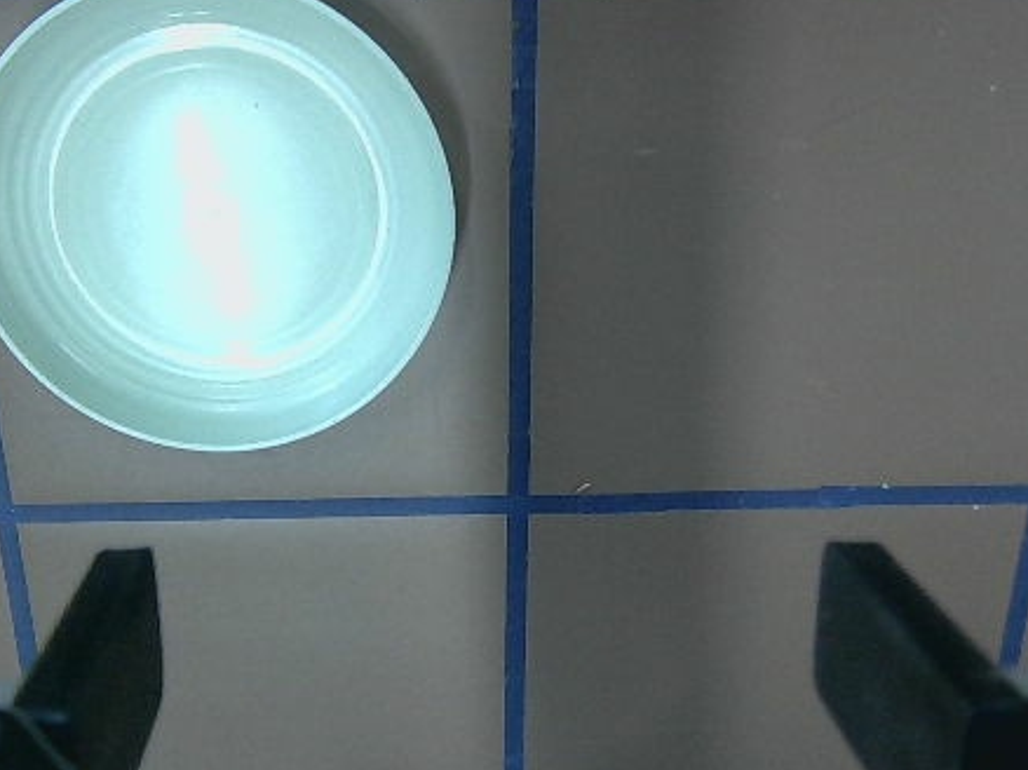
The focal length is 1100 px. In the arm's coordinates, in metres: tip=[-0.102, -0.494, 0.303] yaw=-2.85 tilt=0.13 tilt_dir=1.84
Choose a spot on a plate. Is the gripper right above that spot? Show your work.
Plate: at (210, 221)
Spot straight below the gripper: (453, 147)
Gap right in the picture ≈ -0.100 m
Gap up in the picture ≈ -0.027 m
Picture right, in the arm's axes = (cos(yaw), sin(yaw)) = (cos(-2.85), sin(-2.85)) = (-0.958, -0.287)
Picture up, in the arm's axes = (-sin(yaw), cos(yaw)) = (0.287, -0.958)
Move = gap right * picture right + gap up * picture up = -0.100 * (-0.958, -0.287) + (-0.027) * (0.287, -0.958) = (0.088, 0.055) m
Target = tip + move = (-0.102, -0.494) + (0.088, 0.055) = (-0.014, -0.439) m
Distance to move = sqrt(0.088^2 + 0.055^2) = 0.104 m
Lined up (within 0.02 m)? 0.104 >= 0.02, so no
